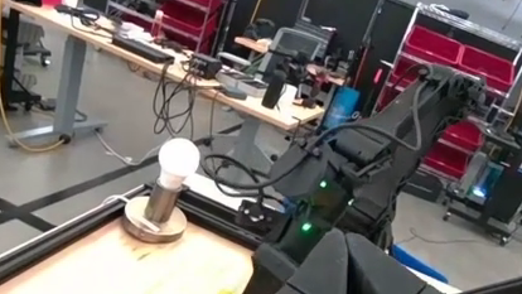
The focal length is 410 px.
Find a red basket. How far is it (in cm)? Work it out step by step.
Position in the image: (435, 48)
Endpoints: (407, 37), (459, 57)
Size in the image = √((459 - 407)² + (57 - 37)²) = 56 px
Physical size ≈ 52.9 cm
Distance from the camera = focal length · physical size / size in the image = 410 · 52.9 / 56 = 387.3 cm
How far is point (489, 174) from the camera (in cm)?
384.4
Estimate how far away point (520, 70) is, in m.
3.98
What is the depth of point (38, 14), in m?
2.02
